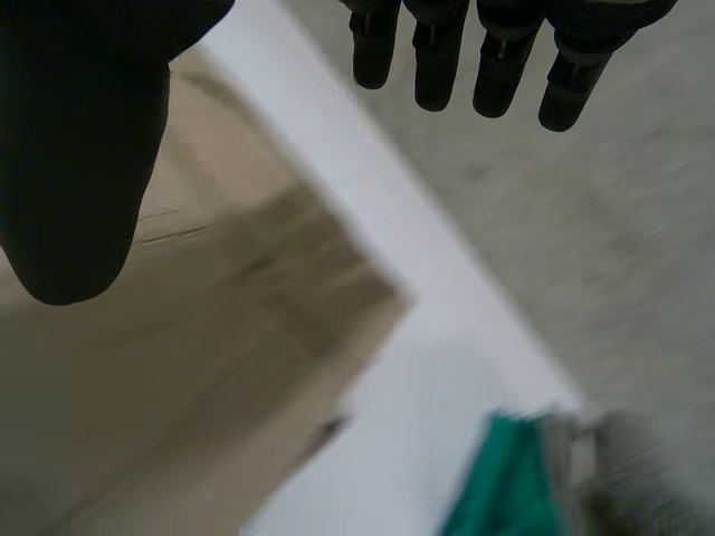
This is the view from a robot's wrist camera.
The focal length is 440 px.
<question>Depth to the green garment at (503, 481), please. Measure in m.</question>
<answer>0.289 meters</answer>
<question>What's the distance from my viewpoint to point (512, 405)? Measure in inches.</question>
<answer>16.9 inches</answer>
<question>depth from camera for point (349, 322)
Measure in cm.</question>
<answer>31.5 centimeters</answer>
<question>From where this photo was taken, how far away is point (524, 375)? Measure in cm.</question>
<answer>50.3 centimeters</answer>
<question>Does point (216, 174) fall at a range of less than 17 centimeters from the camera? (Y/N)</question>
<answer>N</answer>
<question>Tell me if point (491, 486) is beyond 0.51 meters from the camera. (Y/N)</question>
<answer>N</answer>
